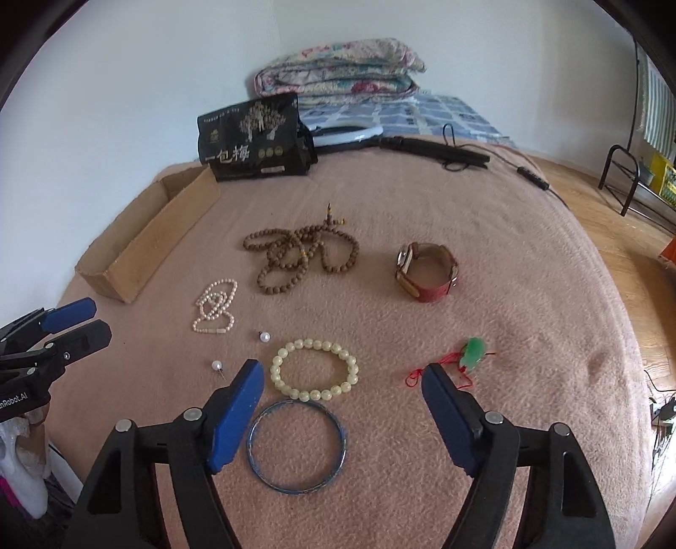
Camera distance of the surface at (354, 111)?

796 millimetres

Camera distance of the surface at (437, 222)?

281 millimetres

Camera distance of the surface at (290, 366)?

194 millimetres

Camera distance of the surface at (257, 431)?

161 millimetres

